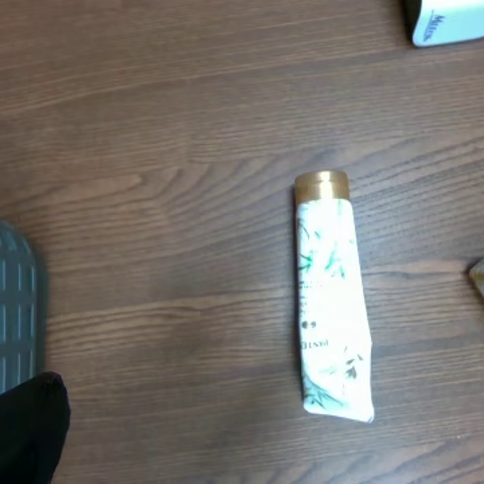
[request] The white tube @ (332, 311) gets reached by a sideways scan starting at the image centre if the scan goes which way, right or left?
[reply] Right
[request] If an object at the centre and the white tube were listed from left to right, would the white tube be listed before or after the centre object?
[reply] After
